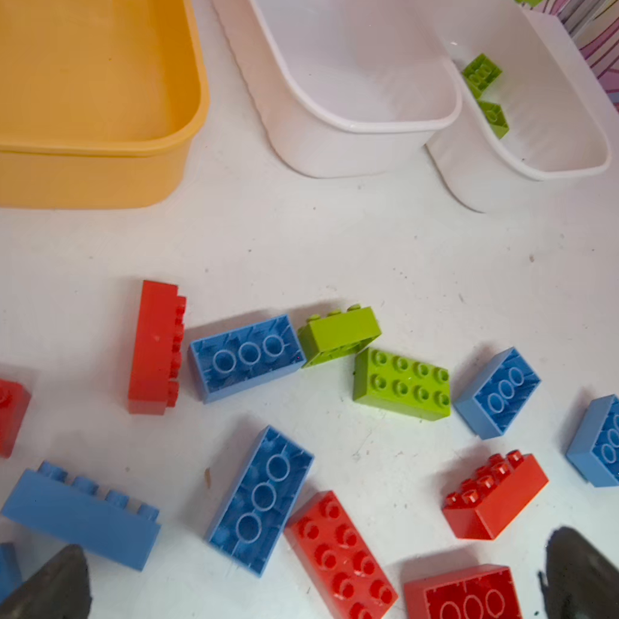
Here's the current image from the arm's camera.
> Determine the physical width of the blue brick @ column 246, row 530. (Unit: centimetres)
roughly 3 cm
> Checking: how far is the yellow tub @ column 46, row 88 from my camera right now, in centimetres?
roughly 28 cm
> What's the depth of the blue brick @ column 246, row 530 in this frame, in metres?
roughly 0.21 m
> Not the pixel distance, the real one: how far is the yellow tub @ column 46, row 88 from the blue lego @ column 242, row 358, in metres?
roughly 0.23 m
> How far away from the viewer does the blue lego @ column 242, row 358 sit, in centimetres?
roughly 23 cm
